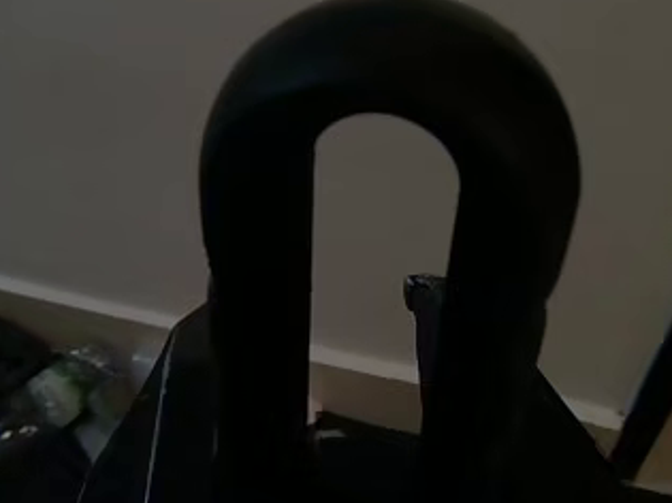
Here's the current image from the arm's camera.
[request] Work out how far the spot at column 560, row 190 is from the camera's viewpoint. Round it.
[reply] 6 cm
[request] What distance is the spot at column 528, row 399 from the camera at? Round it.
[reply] 8 cm
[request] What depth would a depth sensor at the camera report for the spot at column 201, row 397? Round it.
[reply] 8 cm
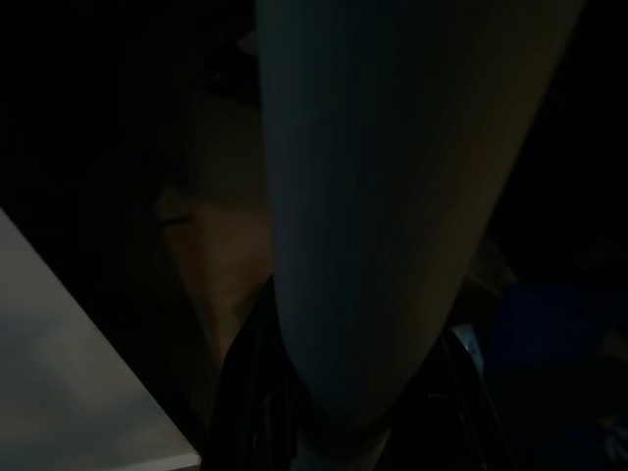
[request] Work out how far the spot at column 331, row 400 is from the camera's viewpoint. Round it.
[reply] 7 cm
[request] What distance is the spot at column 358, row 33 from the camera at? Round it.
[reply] 4 cm
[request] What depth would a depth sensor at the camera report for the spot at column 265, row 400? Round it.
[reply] 6 cm
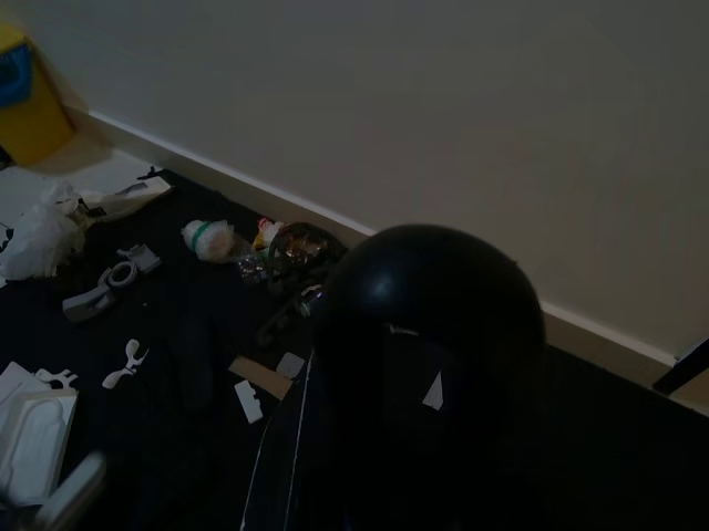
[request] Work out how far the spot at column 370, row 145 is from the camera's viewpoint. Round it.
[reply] 62 cm
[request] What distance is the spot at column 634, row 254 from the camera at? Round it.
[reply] 51 cm
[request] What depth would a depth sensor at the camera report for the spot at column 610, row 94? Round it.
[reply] 41 cm
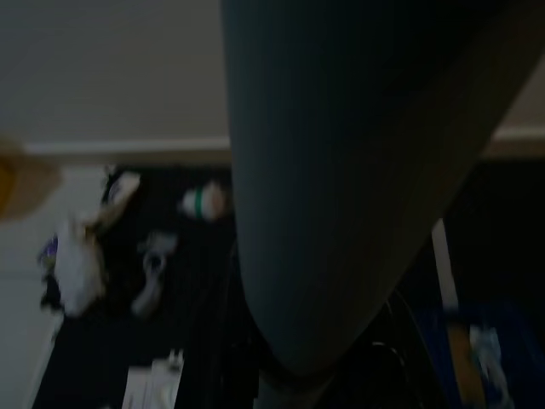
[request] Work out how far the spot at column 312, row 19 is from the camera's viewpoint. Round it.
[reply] 4 cm
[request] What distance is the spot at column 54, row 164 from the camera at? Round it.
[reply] 87 cm
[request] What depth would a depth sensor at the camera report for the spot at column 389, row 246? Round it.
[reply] 5 cm
